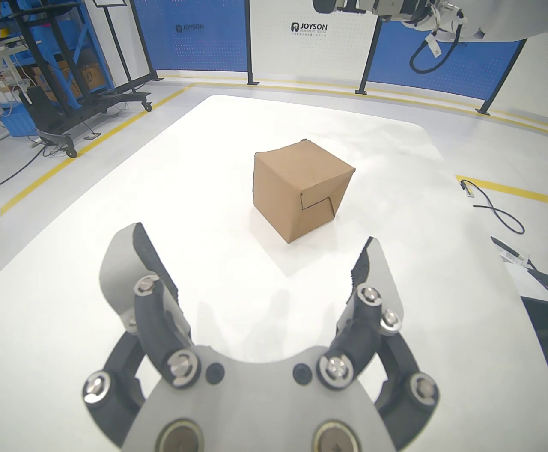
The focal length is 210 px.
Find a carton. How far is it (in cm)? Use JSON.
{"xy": [299, 191], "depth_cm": 20.0}
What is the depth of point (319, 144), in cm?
42.1
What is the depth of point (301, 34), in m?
2.238
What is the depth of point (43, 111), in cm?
155.3
